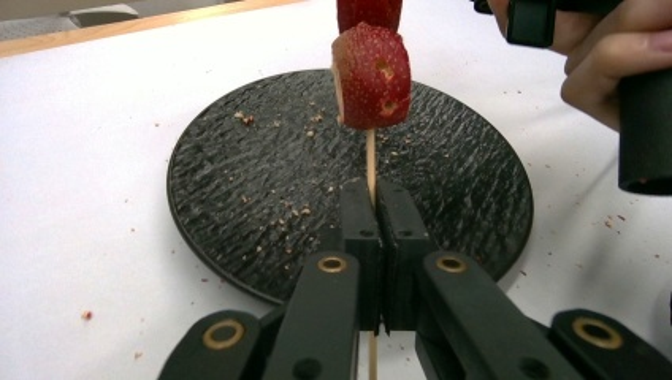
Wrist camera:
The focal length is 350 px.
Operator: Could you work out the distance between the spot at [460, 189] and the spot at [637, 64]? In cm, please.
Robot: 10.6 cm
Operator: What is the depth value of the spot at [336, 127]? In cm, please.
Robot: 24.7 cm
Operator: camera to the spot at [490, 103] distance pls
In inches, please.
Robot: 12.0 in
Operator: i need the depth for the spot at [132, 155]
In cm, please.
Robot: 22.6 cm
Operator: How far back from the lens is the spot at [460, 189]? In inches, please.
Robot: 8.1 in
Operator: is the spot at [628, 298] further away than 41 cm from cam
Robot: No
